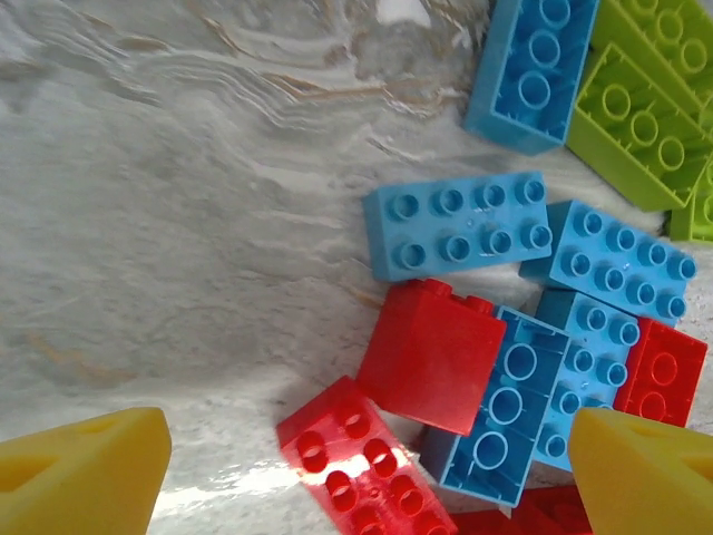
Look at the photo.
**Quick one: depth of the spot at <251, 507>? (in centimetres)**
14.9 centimetres.

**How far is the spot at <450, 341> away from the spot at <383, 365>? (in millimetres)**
22 millimetres.

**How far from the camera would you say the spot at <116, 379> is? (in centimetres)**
13.9 centimetres.

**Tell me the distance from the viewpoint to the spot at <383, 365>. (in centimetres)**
13.9 centimetres.

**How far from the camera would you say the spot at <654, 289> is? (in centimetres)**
16.6 centimetres.

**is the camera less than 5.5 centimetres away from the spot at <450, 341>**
No.

